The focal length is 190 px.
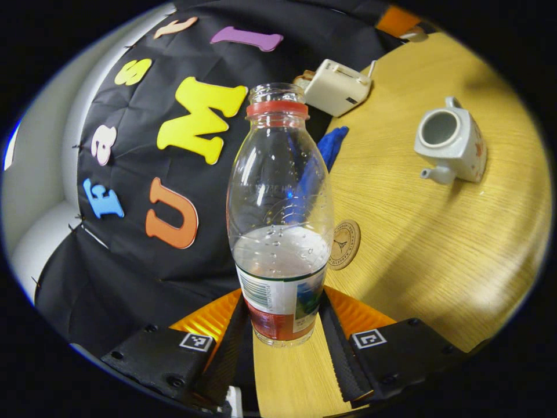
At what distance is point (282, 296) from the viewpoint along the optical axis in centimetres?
10.0

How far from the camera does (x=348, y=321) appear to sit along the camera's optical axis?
0.086 metres

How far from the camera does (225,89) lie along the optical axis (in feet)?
1.788

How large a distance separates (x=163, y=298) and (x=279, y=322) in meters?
0.820

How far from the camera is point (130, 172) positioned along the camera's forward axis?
63.7 cm

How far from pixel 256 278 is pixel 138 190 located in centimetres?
84.5

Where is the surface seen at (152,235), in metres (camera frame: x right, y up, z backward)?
(-0.570, -0.130, -0.694)

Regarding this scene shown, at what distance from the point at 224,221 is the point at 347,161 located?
1.618ft

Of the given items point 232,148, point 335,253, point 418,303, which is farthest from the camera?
point 232,148

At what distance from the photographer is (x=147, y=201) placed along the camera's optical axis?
67.1 centimetres

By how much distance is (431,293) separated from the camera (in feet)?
0.365

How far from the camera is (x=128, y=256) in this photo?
0.687 metres

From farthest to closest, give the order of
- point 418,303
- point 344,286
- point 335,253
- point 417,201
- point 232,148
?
point 232,148, point 335,253, point 344,286, point 417,201, point 418,303

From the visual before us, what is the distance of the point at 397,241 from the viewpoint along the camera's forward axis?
188mm

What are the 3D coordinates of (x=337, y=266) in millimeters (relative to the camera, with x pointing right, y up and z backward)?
(97, -107, -282)

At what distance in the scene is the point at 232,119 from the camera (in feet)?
1.932

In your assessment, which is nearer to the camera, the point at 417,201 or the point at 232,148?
the point at 417,201

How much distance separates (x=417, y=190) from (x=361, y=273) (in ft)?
0.487

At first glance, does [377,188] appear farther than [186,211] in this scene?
No

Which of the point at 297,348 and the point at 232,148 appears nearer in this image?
the point at 297,348

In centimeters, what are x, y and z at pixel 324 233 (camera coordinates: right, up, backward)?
(2.6, -1.5, -10.1)

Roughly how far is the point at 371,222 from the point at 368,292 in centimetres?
11.8

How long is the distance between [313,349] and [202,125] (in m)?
0.789
